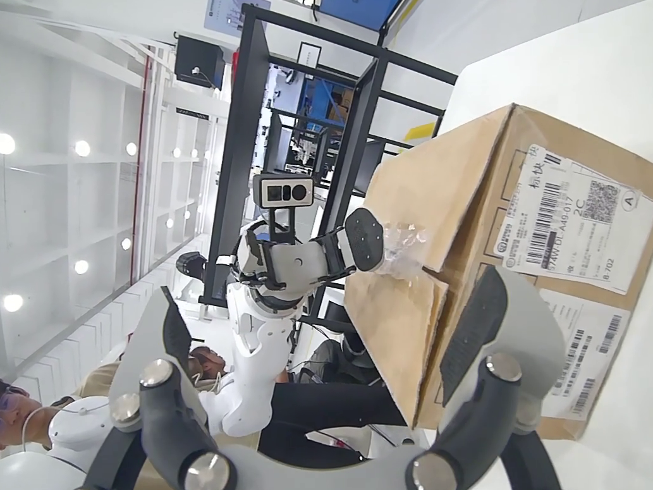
What's the actual width across the white label seen at 574,224?
Answer:
I'd say 8.3 centimetres.
Please report the distance between the lens and the cardboard box seen at 518,189.
Answer:
Estimated at 21.1 centimetres.
How far does the white label seen at 574,224 lie from the point of view of this shot?
Answer:
It's 22.1 centimetres away.
